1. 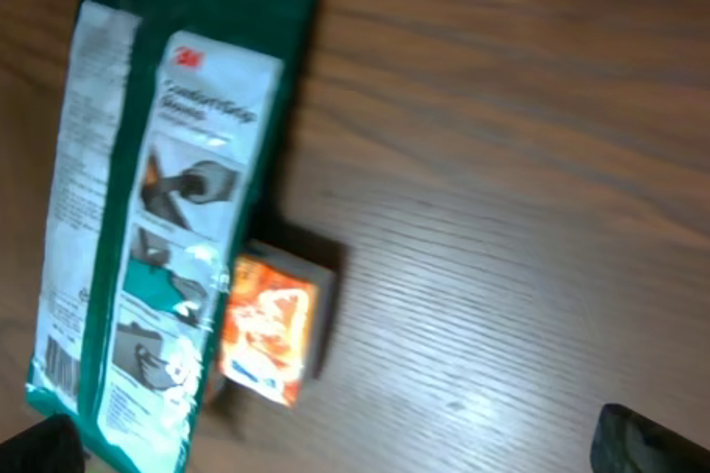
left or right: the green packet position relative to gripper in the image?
Left.
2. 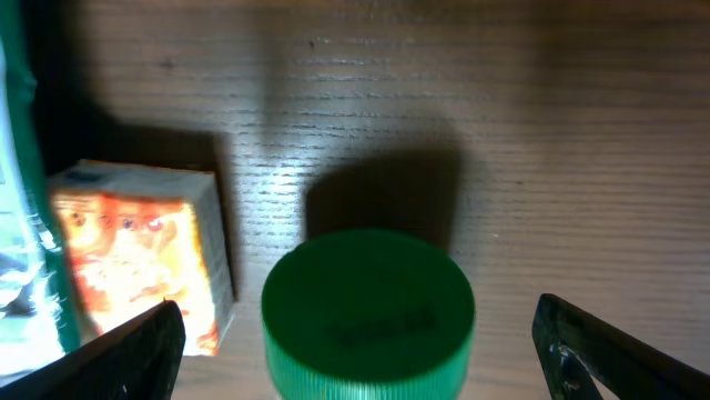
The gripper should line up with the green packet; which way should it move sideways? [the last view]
Left.
